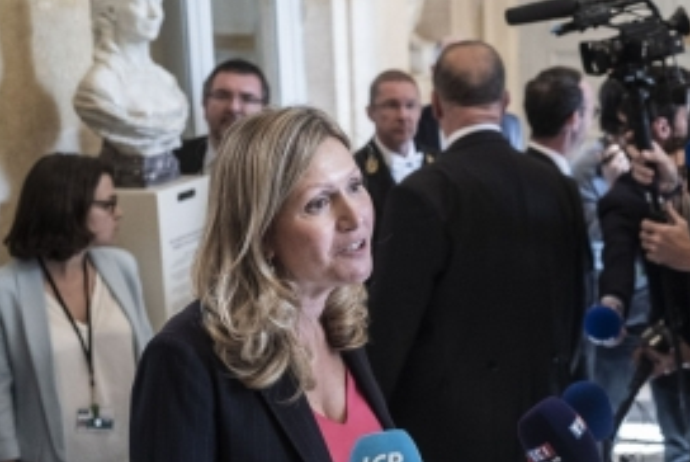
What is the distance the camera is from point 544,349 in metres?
2.87

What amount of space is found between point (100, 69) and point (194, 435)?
2.01 meters

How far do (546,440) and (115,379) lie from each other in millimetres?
1964

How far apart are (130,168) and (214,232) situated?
1.74 meters

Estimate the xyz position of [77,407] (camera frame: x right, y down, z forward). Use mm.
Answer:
(-672, 448, 3095)

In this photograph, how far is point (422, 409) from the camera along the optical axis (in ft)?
9.35

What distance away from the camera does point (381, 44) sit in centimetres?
589

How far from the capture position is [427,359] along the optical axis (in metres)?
2.83

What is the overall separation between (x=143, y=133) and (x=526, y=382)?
4.29 ft

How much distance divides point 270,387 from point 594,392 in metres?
0.45

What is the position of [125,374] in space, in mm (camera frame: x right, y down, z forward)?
(-561, 371, 3138)

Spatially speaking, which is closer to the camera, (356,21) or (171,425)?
(171,425)

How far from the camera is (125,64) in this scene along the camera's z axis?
137 inches

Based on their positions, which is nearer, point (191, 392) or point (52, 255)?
point (191, 392)

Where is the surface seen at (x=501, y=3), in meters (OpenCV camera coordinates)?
(1.02, -1.49, 7.65)

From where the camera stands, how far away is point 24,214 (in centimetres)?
308

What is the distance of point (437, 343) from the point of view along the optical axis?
9.26 feet

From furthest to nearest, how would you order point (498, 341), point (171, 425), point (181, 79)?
point (181, 79) → point (498, 341) → point (171, 425)

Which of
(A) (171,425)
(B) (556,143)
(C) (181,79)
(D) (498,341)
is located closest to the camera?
(A) (171,425)

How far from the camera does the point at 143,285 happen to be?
3.46 meters

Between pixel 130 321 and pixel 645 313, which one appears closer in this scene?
pixel 130 321

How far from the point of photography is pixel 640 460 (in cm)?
470

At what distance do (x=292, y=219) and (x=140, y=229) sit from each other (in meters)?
1.73
